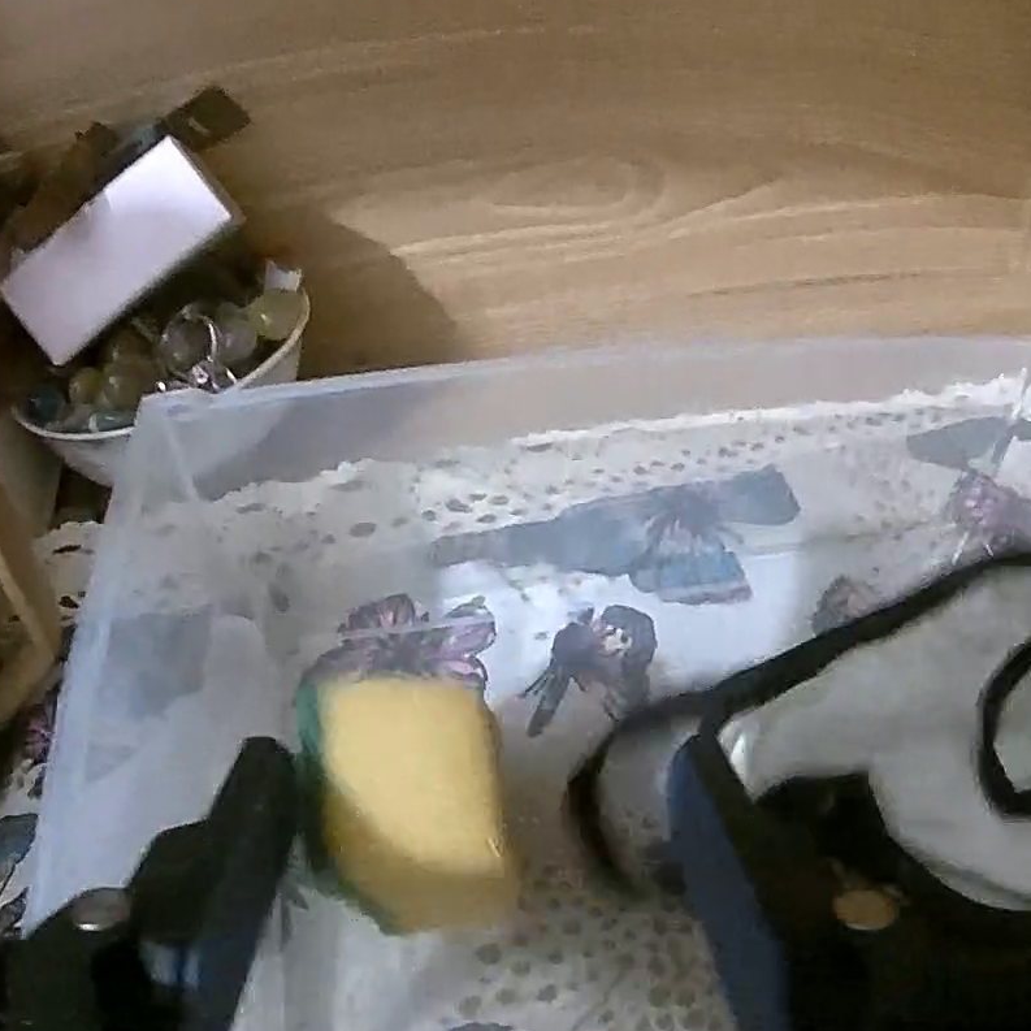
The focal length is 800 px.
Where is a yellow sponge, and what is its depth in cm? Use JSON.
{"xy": [407, 754], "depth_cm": 11.6}
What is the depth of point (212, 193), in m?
0.203
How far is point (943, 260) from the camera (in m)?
0.360
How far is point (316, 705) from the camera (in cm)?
12.0
